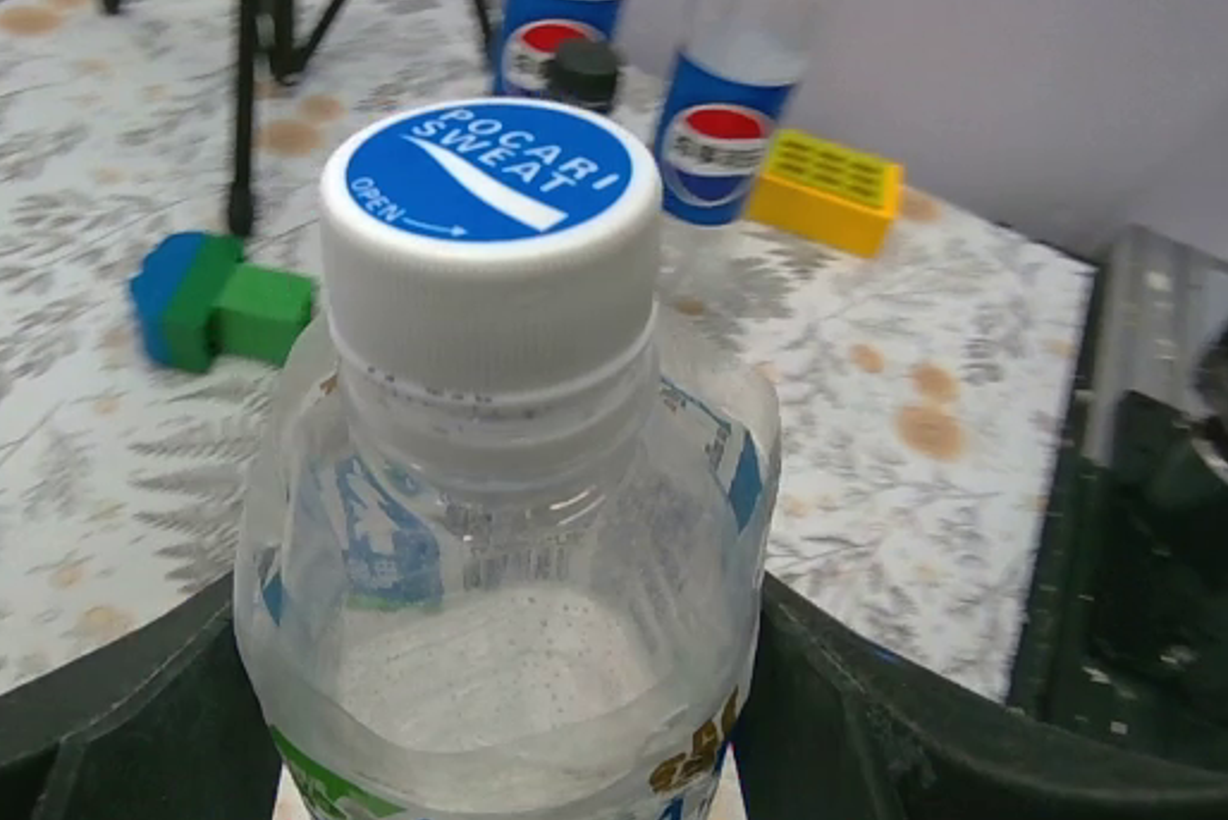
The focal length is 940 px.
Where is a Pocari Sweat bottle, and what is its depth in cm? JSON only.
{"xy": [510, 479], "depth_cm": 8.4}
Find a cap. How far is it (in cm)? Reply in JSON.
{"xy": [488, 225], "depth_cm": 7.1}
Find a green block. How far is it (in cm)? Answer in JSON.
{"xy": [266, 304], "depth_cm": 42.6}
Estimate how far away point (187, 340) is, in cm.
41.8
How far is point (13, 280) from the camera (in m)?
0.453
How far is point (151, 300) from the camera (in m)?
0.416
